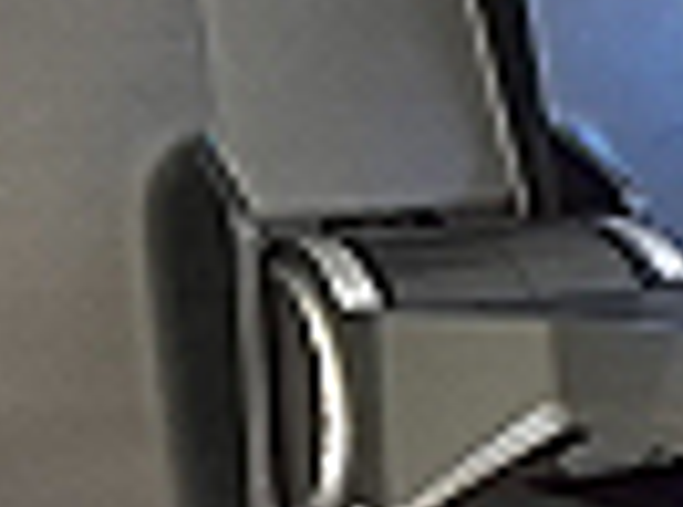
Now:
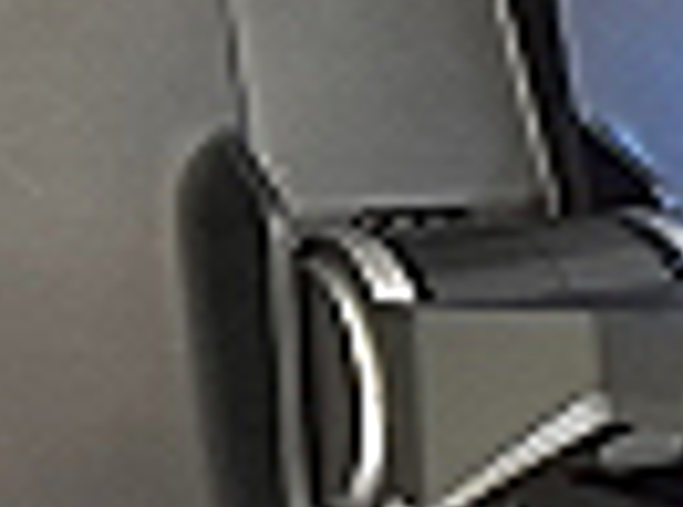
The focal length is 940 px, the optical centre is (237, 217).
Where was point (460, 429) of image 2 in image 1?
[420, 437]
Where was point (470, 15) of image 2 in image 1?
[439, 12]
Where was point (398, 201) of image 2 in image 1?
[365, 203]
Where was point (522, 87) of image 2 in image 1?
[491, 86]
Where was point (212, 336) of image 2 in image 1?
[179, 341]
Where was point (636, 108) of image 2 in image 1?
[604, 110]
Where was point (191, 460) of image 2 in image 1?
[158, 467]
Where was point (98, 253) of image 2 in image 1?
[64, 258]
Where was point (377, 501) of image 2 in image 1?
out of view
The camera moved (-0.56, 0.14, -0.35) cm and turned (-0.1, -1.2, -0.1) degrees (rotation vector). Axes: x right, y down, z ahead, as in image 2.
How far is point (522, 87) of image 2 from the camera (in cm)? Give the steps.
Same point in image 1: (491, 86)
Lens distortion: small
With the camera's turn undone = (491, 86) rotated by (0.1, 1.2, 0.1) degrees = (513, 84)
Parallax in x = 513 - 522 = -9 px, too small to triangulate
Depth ≈ 53.2 cm
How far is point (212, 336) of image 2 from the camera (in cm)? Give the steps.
Same point in image 1: (179, 341)
Lens distortion: small
With the camera's turn undone = (179, 341) rotated by (0.1, 1.2, 0.1) degrees = (199, 339)
Parallax in x = 199 - 212 = -13 px
Pixels from centre = 199 - 237 = -38 px
Depth = (focal length · move right - pixels from centre · move ahead) / parallax = (940 · (-0.56) - (-38) · (-0.35)) / (-13) = (-526.4 - 13.3) / (-13) = -539.7 / (-13) = 41.5 cm
